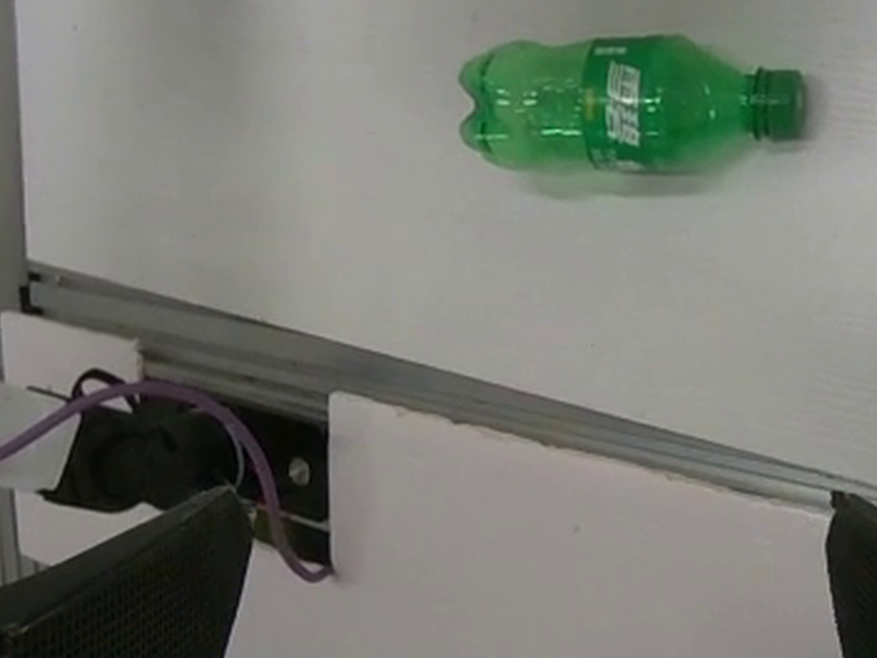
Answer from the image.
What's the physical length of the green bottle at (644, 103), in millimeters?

155

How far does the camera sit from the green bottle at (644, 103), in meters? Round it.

0.43

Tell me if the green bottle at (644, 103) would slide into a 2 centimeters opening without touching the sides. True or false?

false

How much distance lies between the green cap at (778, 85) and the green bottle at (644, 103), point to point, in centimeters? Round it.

6

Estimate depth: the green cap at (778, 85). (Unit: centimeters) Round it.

43

